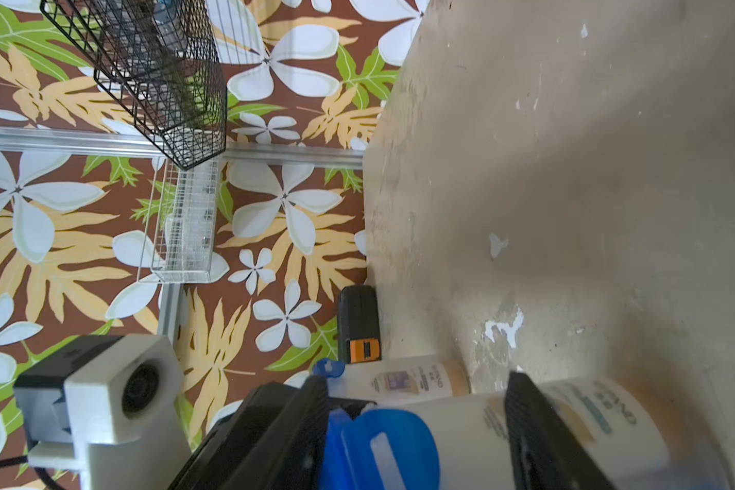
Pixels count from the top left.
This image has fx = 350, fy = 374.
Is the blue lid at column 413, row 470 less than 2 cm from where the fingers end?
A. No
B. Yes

A

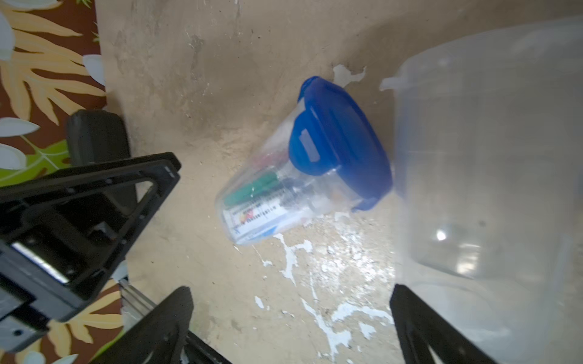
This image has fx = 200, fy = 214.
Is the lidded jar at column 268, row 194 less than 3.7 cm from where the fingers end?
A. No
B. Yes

A

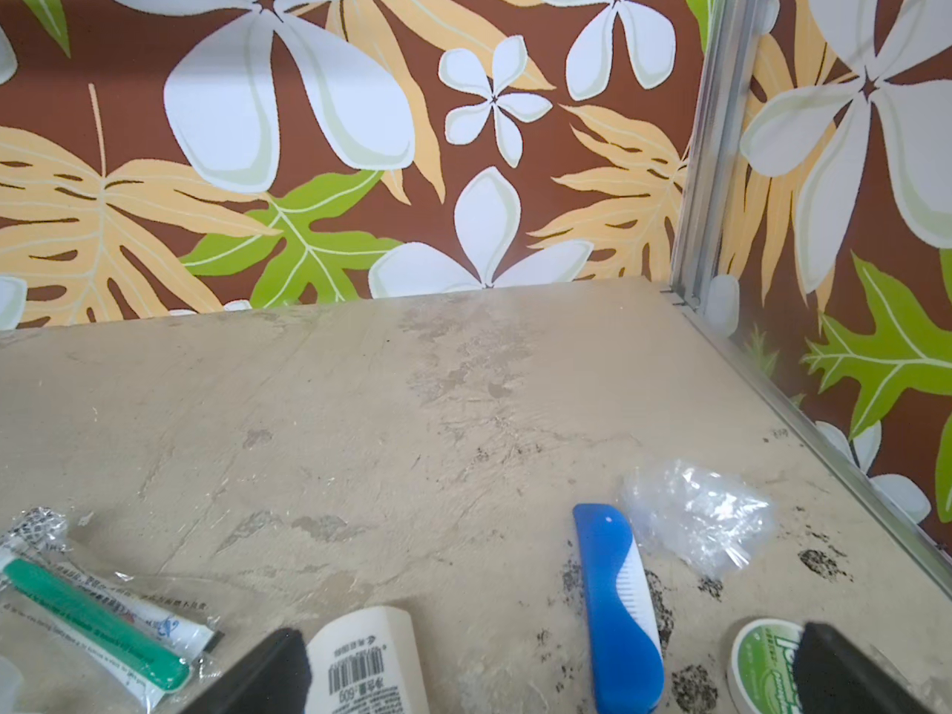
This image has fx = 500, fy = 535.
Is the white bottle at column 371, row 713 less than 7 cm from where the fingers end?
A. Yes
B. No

B

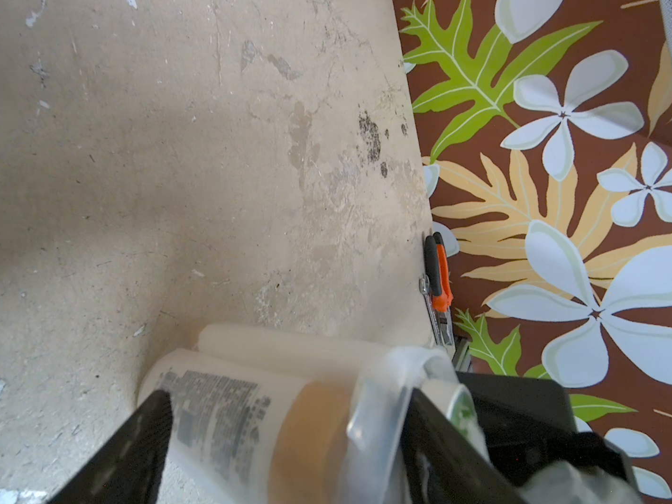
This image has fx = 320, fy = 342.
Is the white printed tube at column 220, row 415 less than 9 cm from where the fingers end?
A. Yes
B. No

A

